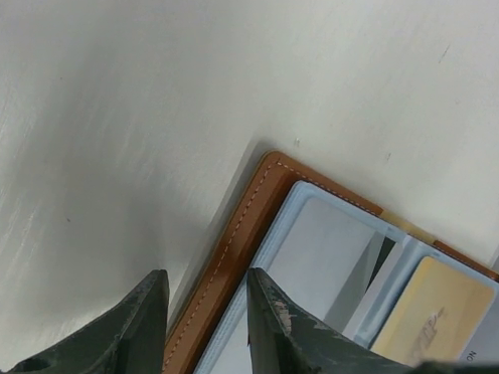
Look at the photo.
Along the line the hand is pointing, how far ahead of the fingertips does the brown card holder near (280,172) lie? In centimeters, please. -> 2.8 cm
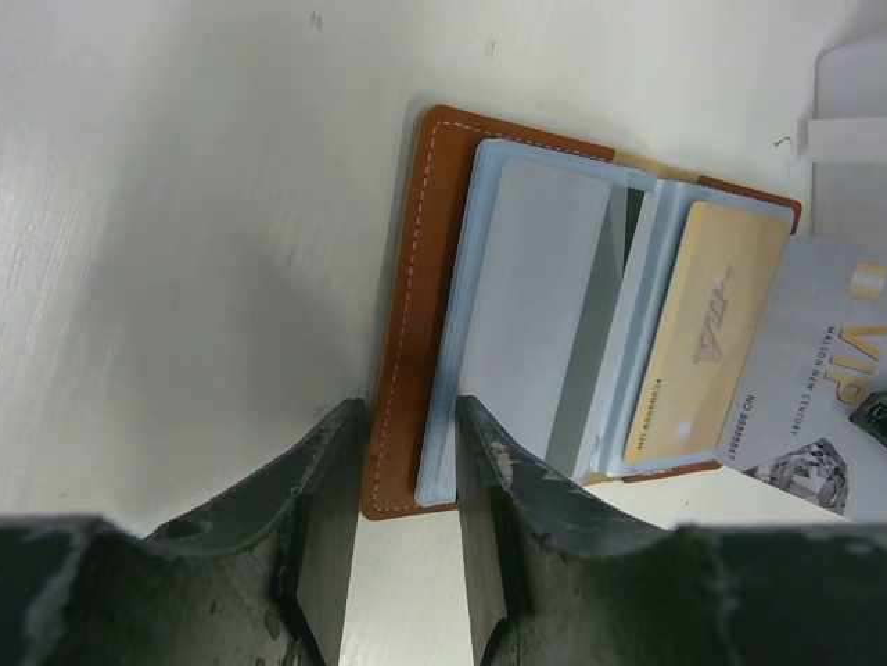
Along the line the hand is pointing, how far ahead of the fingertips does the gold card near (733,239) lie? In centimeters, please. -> 5.7 cm
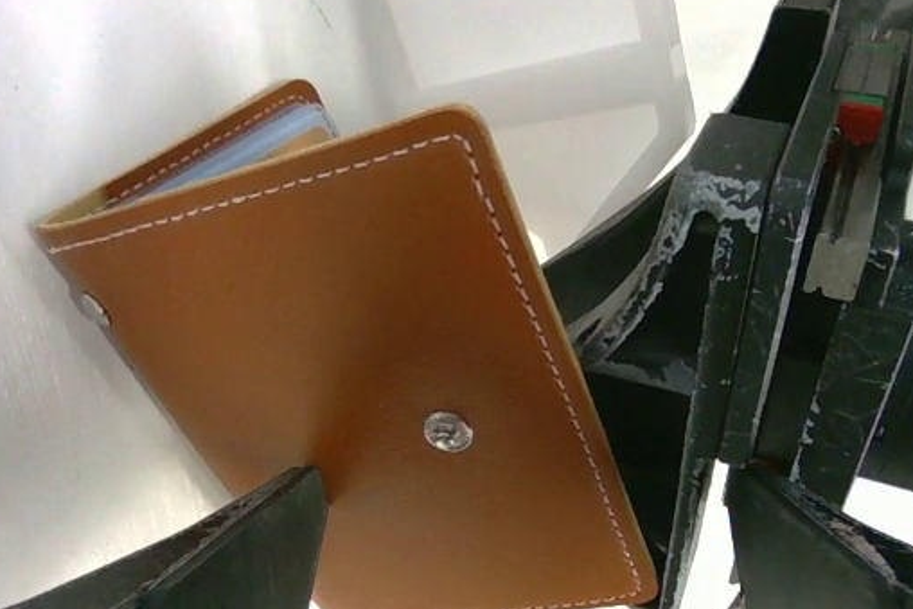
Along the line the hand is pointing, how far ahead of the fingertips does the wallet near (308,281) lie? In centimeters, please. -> 0.5 cm
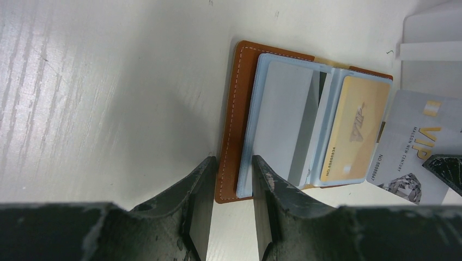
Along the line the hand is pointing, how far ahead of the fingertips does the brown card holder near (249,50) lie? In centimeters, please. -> 3.9 cm
